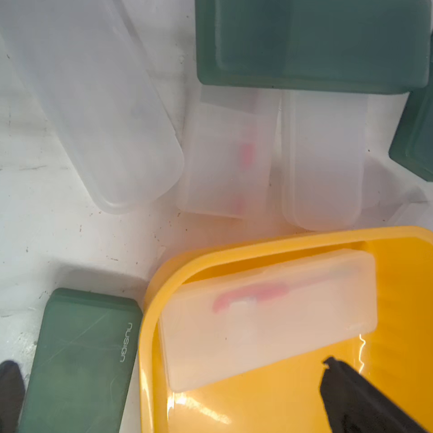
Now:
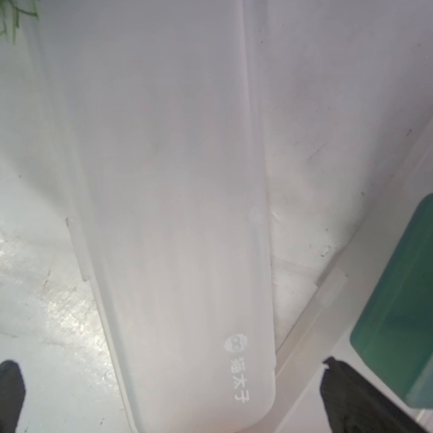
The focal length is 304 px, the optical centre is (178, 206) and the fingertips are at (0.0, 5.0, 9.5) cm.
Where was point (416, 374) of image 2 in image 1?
[213, 46]
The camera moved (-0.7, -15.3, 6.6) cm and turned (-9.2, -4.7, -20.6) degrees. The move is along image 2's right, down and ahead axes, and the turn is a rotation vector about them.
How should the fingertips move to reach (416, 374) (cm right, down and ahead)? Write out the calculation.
Same point in image 1: (213, 46)
Lens distortion: small, but non-square pixels can throw off triangulation
Estimated depth: about 10.2 cm
Right of the camera: about 8.0 cm
Down from the camera: about 5.3 cm
From the fingertips = (right, down, depth) - fingertips = (8.0, 5.3, 10.2) - (0.0, 5.0, 9.5) = (8.0, 0.3, 0.7) cm
Is that point where the fingertips would close? no
